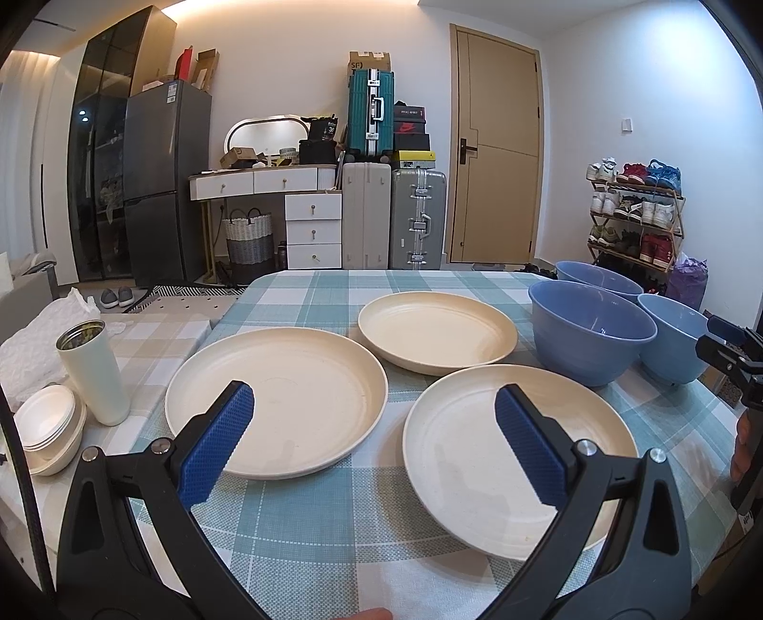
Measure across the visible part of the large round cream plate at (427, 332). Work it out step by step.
Real size ≈ 22.9 cm
Edge pixels: (358, 322), (516, 345)
Apparent size = sqrt((516 - 358)^2 + (345 - 322)^2) = 160 px
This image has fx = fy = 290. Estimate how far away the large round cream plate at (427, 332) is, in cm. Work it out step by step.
Distance from the camera = focal length * real size / apparent size = 290 * 22.9 / 160 = 41.5 cm
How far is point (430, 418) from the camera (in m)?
0.256
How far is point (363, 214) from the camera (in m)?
2.120
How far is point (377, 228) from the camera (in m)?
2.172
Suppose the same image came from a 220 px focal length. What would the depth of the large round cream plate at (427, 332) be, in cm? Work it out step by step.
Distance from the camera = focal length * real size / apparent size = 220 * 22.9 / 160 = 31.5 cm
